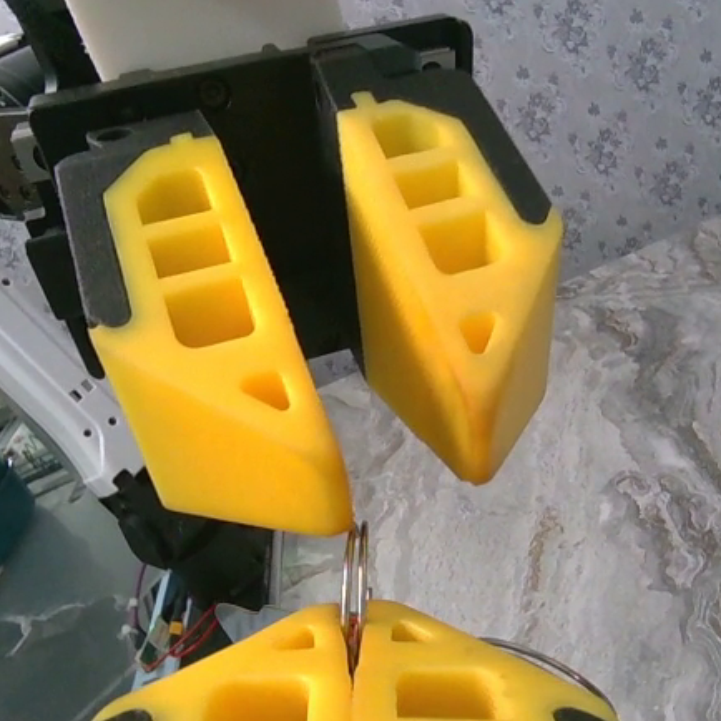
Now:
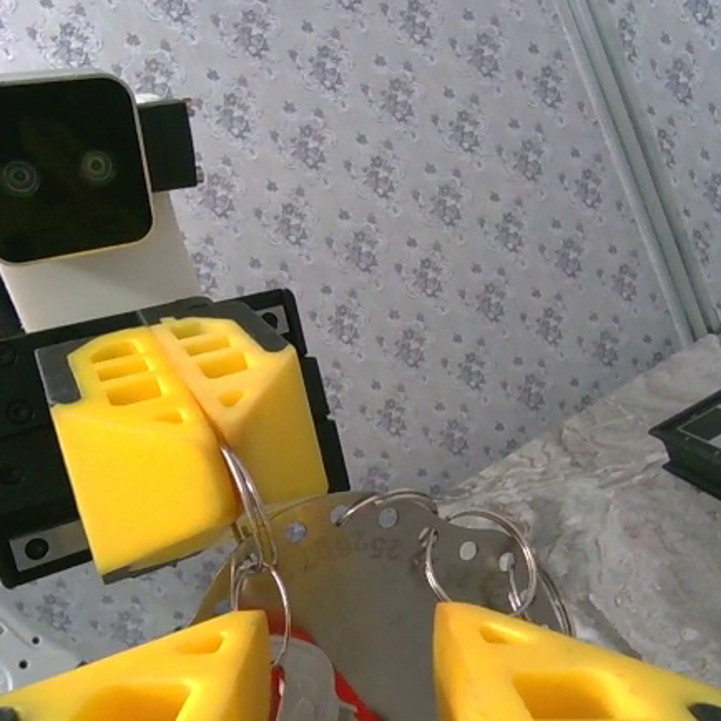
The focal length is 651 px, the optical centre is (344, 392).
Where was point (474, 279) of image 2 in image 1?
[630, 32]
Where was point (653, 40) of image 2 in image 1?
out of view
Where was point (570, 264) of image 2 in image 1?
out of view
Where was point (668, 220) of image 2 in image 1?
out of view
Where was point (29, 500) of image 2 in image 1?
moved
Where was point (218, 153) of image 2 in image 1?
out of view
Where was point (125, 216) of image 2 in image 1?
moved
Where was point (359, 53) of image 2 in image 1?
out of view
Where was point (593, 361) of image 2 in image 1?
out of view
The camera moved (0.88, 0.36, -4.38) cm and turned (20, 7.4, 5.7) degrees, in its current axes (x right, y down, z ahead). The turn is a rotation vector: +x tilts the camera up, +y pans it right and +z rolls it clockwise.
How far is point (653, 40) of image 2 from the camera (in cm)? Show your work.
Match in image 1: out of view, so can't triangulate
Depth ≈ 69.7 cm
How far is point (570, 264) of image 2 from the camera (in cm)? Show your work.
Match in image 1: out of view, so can't triangulate
Depth ≈ 81.4 cm
